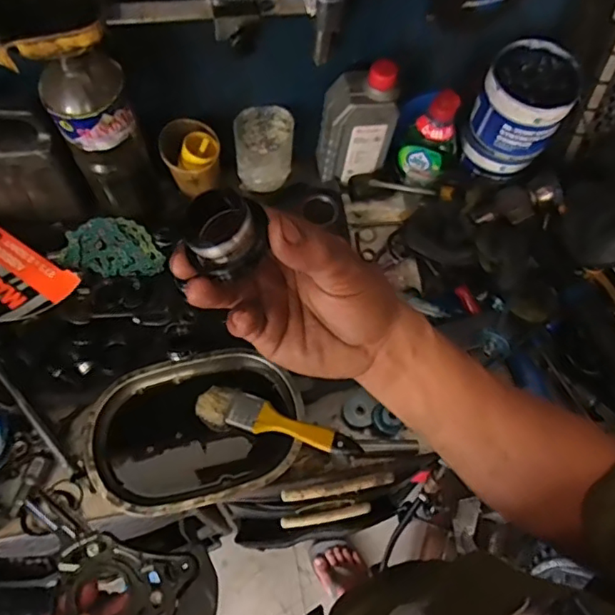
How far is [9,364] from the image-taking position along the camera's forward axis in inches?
22.97

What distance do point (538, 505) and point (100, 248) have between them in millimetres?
531

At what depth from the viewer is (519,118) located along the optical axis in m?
0.611

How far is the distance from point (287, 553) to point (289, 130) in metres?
1.021

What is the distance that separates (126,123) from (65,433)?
32.8 centimetres

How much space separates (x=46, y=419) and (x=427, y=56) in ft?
1.958

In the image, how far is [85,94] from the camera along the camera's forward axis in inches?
19.87

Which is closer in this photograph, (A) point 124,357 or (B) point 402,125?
(A) point 124,357

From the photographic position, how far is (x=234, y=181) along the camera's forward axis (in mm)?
725

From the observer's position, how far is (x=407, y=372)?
1.170ft

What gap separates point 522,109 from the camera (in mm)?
601

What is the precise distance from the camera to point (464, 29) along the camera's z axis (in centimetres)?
61.6

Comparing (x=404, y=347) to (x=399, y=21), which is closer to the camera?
(x=404, y=347)

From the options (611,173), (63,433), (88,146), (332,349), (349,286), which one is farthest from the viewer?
(611,173)

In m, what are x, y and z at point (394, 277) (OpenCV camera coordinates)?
(0.109, -0.038, 0.692)

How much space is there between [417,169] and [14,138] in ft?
1.506

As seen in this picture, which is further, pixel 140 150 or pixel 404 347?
pixel 140 150

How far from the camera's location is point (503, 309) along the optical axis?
0.634 meters

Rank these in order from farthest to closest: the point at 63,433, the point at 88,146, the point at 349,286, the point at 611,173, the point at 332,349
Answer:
the point at 611,173, the point at 63,433, the point at 88,146, the point at 332,349, the point at 349,286

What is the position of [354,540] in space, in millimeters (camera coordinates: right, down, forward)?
(111, 543, 1300)

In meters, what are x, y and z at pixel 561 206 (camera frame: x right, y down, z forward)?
(0.314, -0.125, 0.688)

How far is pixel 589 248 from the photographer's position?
66.3 cm

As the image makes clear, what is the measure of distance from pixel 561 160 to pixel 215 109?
43.7 cm
